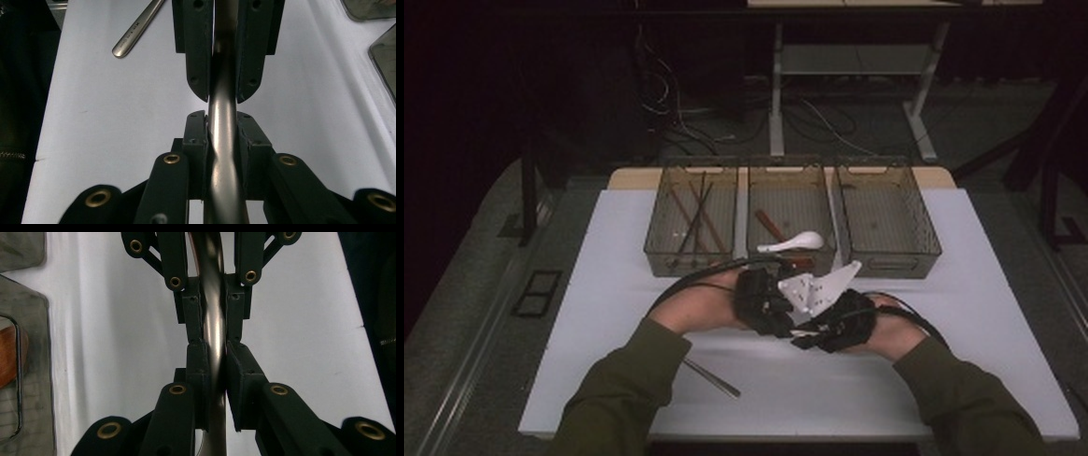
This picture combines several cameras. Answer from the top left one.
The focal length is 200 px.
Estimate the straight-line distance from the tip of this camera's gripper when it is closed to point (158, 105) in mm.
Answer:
61

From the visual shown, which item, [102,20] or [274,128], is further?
[102,20]

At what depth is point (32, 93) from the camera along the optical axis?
0.226 metres

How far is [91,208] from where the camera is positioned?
1.76 inches

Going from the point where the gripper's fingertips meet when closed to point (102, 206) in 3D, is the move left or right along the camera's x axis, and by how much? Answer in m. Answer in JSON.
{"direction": "left", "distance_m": 0.030}

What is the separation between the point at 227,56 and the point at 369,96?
141mm

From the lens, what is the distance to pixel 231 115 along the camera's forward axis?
79 mm

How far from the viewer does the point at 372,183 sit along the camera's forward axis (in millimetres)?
133

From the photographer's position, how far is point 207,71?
0.075 meters

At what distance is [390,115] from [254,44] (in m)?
0.151

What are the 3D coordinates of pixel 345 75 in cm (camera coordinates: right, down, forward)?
(12.1, -3.0, 16.5)

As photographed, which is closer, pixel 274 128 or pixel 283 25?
pixel 274 128

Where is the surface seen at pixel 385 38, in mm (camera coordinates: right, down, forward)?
(146, -57, 157)

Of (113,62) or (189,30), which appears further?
(113,62)

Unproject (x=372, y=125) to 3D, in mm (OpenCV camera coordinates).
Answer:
(128, 10, 148)

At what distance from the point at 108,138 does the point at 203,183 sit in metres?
0.106

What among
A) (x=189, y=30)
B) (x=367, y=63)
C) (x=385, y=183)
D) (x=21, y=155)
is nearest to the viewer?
(x=189, y=30)

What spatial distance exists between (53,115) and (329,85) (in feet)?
0.721

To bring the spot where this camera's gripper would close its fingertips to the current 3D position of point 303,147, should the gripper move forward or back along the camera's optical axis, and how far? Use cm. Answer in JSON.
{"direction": "forward", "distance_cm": 3.1}

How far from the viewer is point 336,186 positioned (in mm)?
133

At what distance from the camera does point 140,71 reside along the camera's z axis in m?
0.170

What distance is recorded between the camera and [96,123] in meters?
0.153

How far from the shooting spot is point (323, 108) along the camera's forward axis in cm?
15.4

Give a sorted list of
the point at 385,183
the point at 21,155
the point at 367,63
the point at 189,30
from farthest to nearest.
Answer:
the point at 21,155 → the point at 367,63 → the point at 385,183 → the point at 189,30

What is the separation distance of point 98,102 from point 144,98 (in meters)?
0.037

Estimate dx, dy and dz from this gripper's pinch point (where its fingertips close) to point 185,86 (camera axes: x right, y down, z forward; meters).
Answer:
(-0.019, -0.027, 0.052)
